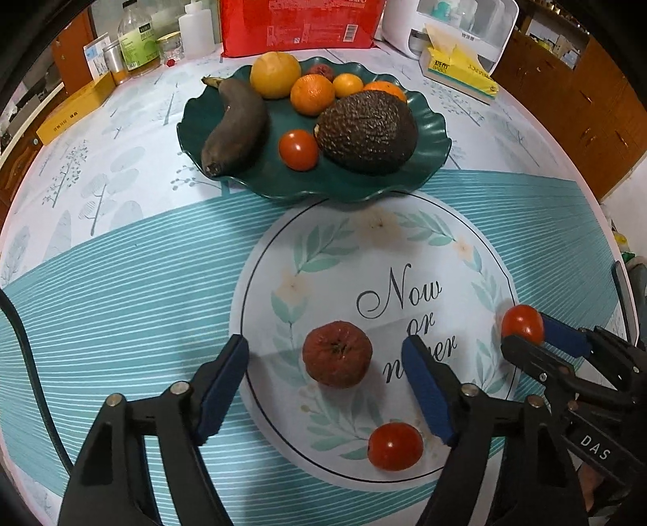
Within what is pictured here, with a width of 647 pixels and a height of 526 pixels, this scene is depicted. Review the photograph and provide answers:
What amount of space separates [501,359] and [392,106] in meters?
0.183

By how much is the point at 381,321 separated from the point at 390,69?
1.292ft

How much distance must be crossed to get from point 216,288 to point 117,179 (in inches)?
6.54

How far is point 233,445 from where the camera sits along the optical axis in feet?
0.338

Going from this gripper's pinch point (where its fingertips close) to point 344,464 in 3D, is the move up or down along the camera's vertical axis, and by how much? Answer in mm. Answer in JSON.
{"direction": "down", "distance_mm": 67}

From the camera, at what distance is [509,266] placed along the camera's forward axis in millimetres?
162

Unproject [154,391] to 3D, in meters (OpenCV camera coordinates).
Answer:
(-0.096, 0.067, 0.108)

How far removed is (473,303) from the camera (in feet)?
0.480

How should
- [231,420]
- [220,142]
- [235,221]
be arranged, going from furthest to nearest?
[235,221] > [220,142] > [231,420]

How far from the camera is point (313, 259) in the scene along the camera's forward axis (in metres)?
0.147

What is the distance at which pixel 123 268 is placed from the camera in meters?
0.132

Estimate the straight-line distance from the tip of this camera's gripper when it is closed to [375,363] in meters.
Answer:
0.032

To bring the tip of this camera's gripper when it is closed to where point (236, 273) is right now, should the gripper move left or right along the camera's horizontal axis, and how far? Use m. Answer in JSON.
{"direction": "left", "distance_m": 0.050}

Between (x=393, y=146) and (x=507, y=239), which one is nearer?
(x=393, y=146)

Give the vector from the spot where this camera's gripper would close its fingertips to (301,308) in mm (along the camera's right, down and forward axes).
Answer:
(-11, -16, 5)

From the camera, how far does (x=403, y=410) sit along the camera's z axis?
118mm

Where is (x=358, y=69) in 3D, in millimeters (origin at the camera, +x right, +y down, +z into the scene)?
(44, -248, 223)

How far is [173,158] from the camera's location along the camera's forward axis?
0.173 m

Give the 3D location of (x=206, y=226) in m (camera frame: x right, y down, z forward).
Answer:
(-0.076, -0.031, 0.150)

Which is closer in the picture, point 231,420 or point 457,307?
point 231,420

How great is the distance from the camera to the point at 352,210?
16.4 centimetres

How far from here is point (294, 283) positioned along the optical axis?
0.141 metres

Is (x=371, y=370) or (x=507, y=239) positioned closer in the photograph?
(x=371, y=370)

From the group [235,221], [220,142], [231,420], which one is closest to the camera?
[231,420]

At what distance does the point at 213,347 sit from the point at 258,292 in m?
0.040

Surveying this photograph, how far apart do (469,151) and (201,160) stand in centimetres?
25.9

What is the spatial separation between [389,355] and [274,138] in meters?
0.180
